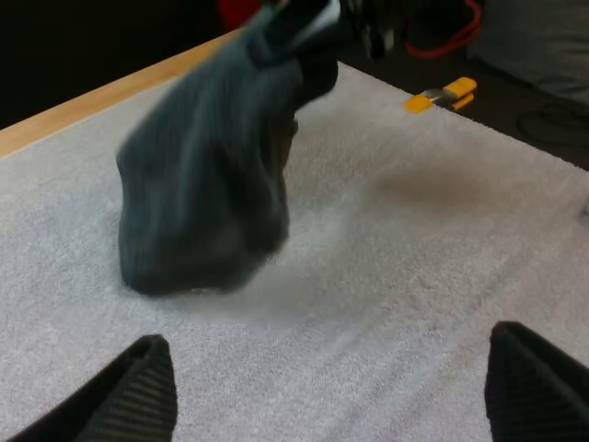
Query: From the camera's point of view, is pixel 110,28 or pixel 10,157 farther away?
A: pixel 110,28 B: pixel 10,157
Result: A
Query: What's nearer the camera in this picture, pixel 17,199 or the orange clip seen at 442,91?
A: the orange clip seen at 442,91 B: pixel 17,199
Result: B
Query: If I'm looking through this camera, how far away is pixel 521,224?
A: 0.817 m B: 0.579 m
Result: B
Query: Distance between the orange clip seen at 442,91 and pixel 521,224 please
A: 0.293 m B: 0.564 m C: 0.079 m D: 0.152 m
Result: A
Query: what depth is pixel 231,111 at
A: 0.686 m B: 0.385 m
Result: B
